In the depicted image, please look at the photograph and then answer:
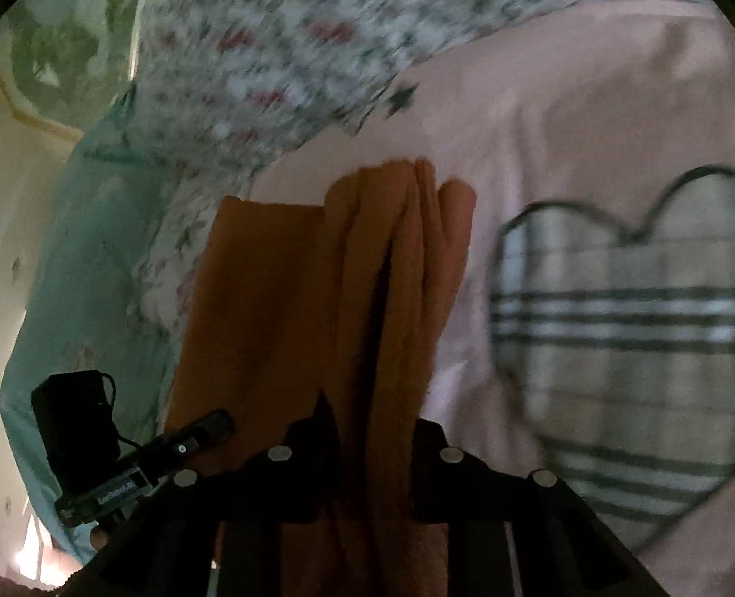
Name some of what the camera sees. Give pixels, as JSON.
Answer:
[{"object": "pale green sheet", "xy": [92, 265]}]

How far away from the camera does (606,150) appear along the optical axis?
12.6cm

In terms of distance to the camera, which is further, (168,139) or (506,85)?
(168,139)

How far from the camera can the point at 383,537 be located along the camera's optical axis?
0.080m

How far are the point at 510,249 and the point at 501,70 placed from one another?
0.150 meters

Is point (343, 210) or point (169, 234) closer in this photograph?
point (343, 210)

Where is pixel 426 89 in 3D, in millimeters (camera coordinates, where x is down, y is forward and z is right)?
(-190, 236, 54)

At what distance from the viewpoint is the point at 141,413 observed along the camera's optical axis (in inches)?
22.77

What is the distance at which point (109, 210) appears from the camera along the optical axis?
0.497 m

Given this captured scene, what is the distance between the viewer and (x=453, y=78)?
0.214 meters

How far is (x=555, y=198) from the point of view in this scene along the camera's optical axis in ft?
0.512

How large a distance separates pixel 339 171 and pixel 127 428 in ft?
2.410

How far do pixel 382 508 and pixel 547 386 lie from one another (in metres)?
0.109

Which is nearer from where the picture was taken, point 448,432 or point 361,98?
point 448,432

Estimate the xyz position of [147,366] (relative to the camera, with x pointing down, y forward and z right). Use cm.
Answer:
(15.5, 60.3, -52.5)

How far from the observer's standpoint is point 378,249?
11.5 centimetres

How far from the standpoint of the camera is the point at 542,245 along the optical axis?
0.532 ft
